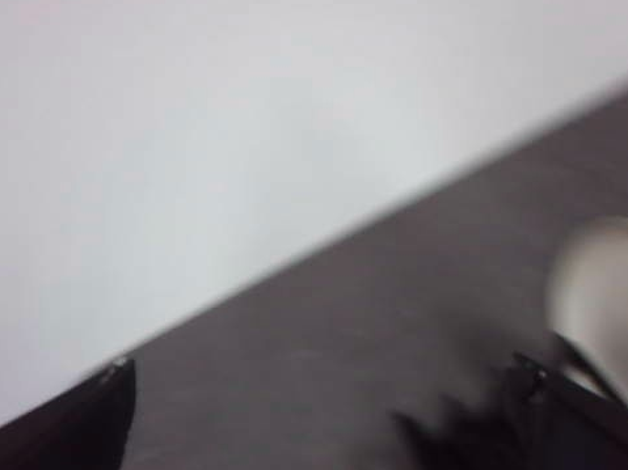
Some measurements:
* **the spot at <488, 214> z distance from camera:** 715mm
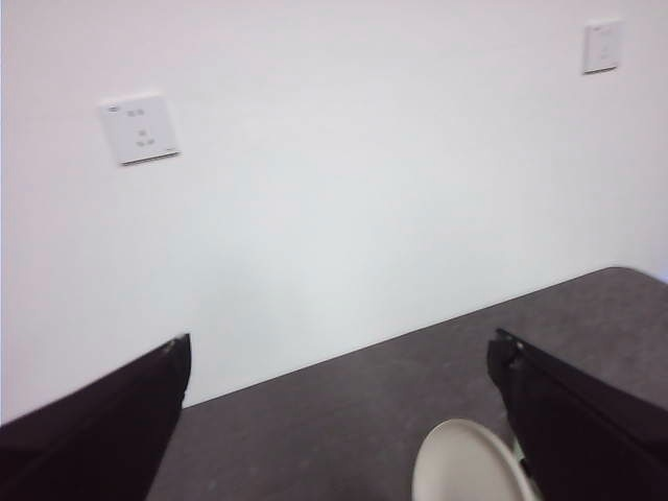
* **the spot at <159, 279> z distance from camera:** 790mm
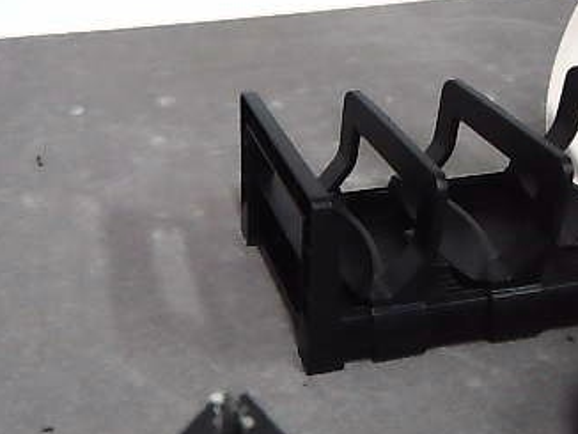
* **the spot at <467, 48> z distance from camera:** 693mm
